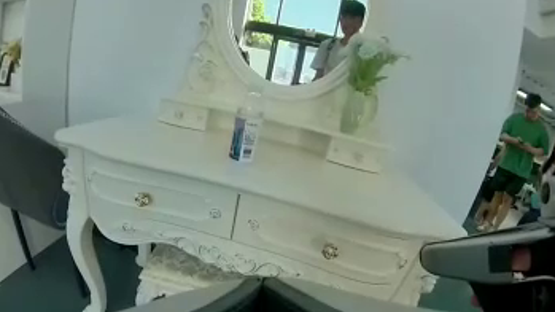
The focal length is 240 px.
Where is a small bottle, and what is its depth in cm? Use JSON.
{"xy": [248, 118], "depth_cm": 48.7}
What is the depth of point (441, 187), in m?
0.805
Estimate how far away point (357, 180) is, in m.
0.597
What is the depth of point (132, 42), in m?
0.833
